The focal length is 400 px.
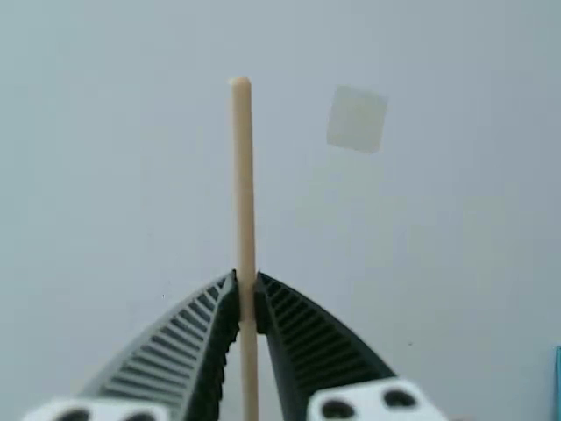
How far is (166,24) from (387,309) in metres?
0.309

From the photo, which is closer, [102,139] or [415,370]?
[102,139]

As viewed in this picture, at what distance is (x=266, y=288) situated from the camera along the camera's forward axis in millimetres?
116

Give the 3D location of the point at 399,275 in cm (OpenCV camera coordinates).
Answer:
(11.8, 6.5, 38.0)

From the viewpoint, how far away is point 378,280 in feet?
1.235

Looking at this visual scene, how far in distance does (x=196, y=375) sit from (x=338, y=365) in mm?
30

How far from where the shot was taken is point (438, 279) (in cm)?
38.8

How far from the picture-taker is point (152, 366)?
8.4 centimetres

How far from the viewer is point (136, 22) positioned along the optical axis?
28.0 cm

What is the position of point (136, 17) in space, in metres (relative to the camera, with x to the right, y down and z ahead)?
(-0.097, -0.133, 0.280)

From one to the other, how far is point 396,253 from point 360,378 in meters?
0.309

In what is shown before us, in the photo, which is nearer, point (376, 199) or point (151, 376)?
point (151, 376)

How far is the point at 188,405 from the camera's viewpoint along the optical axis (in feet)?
0.243

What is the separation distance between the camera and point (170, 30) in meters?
0.284

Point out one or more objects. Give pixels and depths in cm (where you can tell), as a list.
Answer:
- pale wall (421, 264): 38.2 cm
- upright wooden chopstick (241, 175)

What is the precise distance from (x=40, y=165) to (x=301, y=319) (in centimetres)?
26.1

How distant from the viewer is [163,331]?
9.5cm
